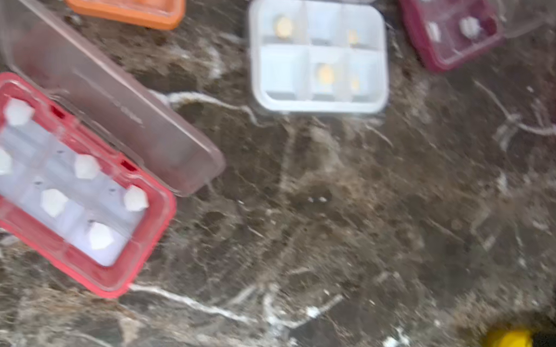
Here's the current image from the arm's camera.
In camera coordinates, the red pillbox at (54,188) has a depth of 0.176 m.
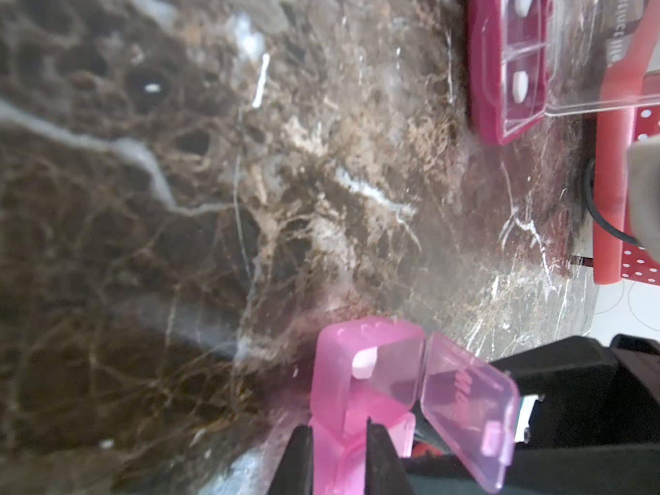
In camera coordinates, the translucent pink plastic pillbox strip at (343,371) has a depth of 0.092 m.
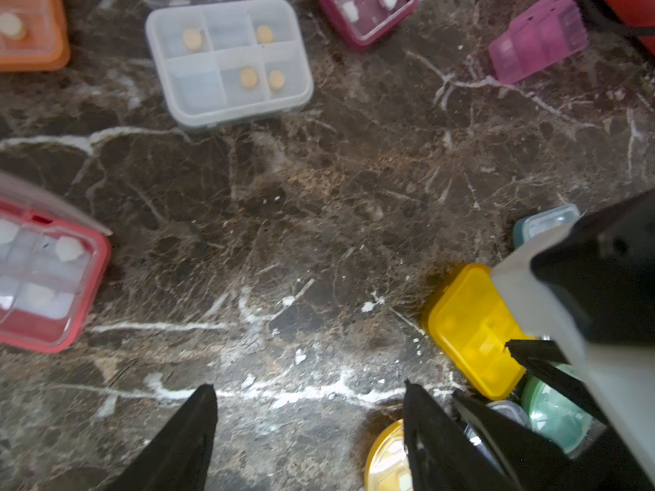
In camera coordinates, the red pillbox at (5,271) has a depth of 0.141 m.
